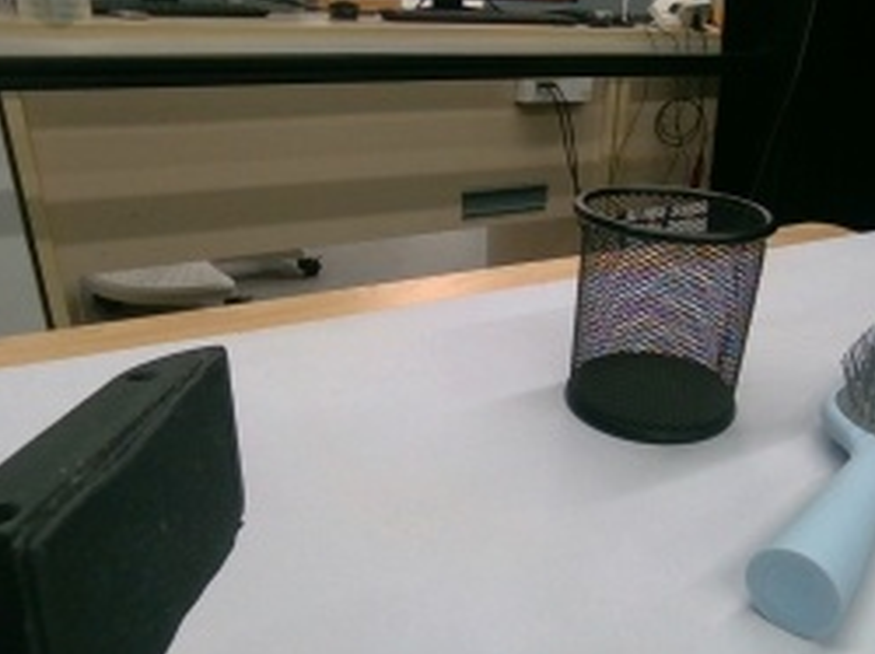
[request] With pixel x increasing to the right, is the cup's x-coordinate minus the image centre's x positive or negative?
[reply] Positive.
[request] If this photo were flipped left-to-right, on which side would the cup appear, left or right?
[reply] Left.
